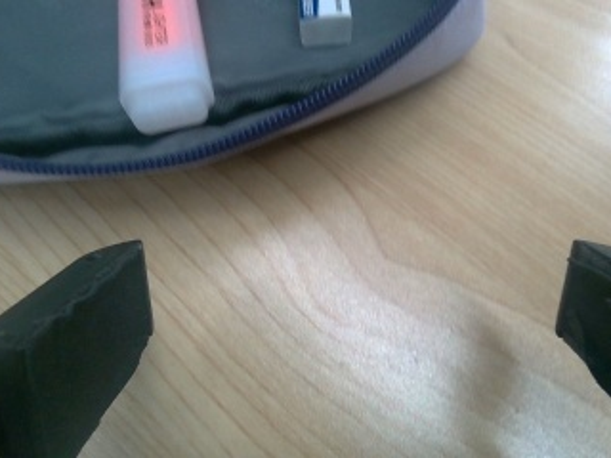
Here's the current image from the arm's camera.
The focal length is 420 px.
What's the distance to the spot at pixel x=371, y=245 from the camera position? A rough figure will do.
12cm
Which is further off, the spot at pixel x=524, y=193 or the spot at pixel x=262, y=333?
the spot at pixel x=524, y=193
camera to the spot at pixel x=447, y=155 longer than camera to the spot at pixel x=388, y=395?
yes
In this image, is the spot at pixel x=506, y=224 over 6cm away from the camera?
yes
From where this photo was taken, how far away is the spot at pixel x=25, y=262? A rough figure will do.
12cm
what's the real distance the spot at pixel x=262, y=333 to the spot at pixel x=447, y=155
A rough figure will do.
8cm
